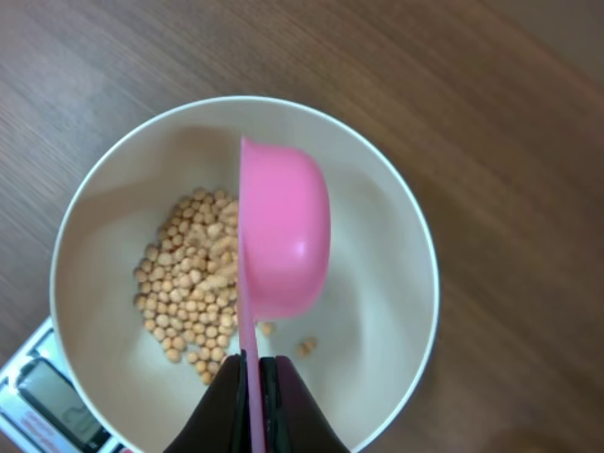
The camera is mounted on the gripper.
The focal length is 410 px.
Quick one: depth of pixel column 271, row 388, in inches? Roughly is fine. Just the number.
3
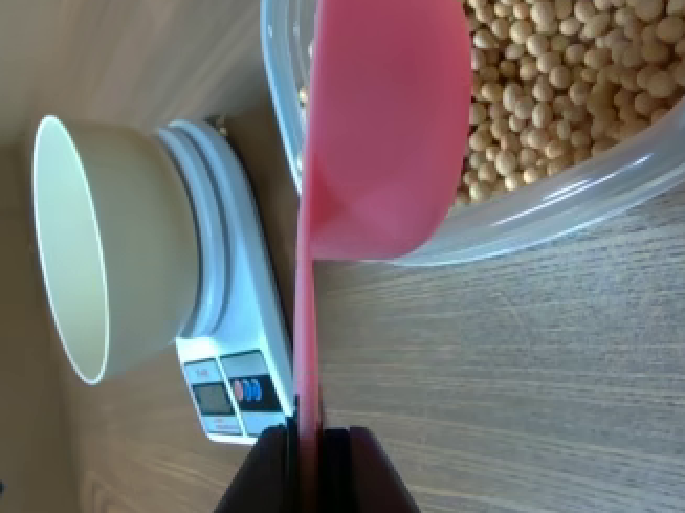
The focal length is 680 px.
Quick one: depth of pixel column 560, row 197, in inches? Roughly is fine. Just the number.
6
